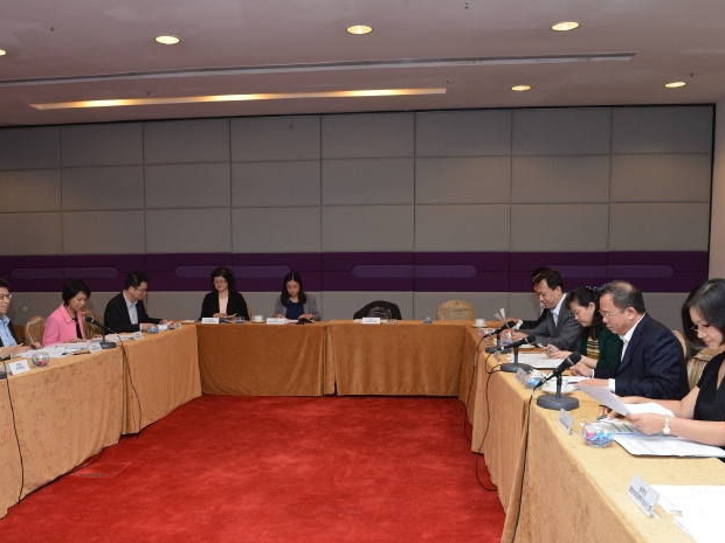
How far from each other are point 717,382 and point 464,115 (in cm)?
527

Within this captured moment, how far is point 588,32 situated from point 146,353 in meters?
4.05

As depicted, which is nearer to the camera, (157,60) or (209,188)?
(157,60)

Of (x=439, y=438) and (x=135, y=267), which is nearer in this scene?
(x=439, y=438)

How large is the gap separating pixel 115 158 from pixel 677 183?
6690mm

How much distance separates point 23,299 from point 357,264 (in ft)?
14.4

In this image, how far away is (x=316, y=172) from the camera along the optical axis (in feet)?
22.9

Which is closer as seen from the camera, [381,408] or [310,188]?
[381,408]

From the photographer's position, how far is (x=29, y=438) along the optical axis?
306 cm

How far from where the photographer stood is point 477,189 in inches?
271

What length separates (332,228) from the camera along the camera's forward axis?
7.02 metres

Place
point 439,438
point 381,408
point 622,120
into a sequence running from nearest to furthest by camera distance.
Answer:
1. point 439,438
2. point 381,408
3. point 622,120

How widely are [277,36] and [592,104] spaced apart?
3.99 meters

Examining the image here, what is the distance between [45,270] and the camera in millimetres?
7301

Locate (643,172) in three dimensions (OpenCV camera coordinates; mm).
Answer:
(3195, -1133, 6748)

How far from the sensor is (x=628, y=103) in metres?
6.56

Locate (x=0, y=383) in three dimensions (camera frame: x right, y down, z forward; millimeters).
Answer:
(-1829, 567, 2831)

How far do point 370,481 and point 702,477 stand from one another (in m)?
2.08

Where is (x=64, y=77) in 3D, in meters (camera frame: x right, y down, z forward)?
(-2.72, -1.78, 5.15)

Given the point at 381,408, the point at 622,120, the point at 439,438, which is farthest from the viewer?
the point at 622,120

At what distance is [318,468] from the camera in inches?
140

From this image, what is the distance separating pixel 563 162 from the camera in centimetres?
679

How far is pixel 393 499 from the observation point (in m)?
3.14
